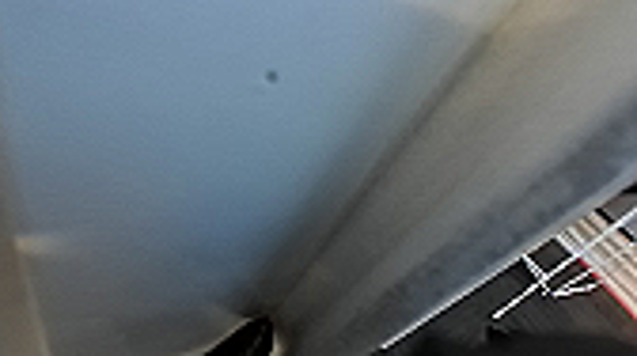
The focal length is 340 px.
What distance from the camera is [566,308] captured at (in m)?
1.73

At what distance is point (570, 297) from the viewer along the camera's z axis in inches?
71.01

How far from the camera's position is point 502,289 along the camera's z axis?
64.23 inches
